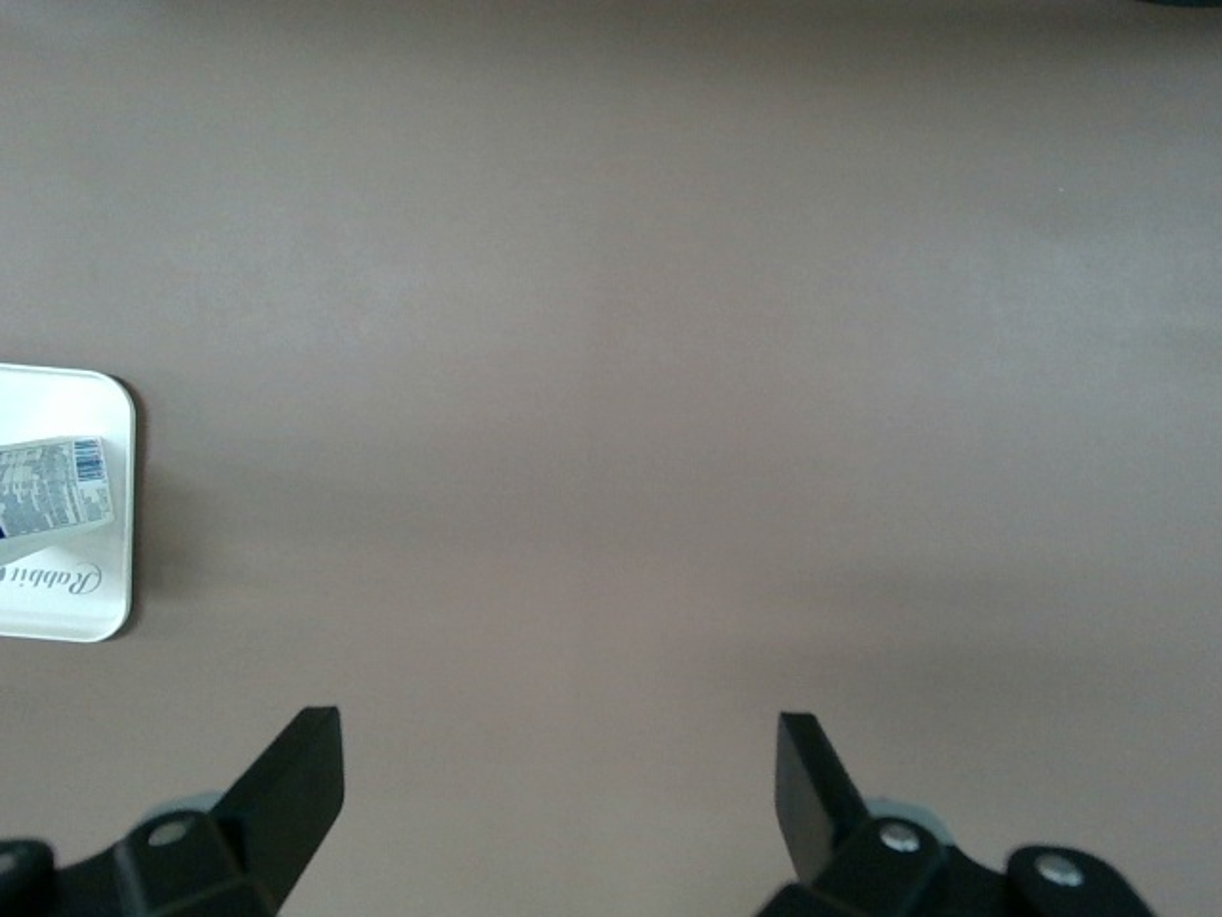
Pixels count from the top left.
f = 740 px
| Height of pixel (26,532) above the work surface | 8.3 cm |
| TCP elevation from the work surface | 42.7 cm |
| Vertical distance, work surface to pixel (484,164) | 0.0 cm |
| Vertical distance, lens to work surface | 58.5 cm |
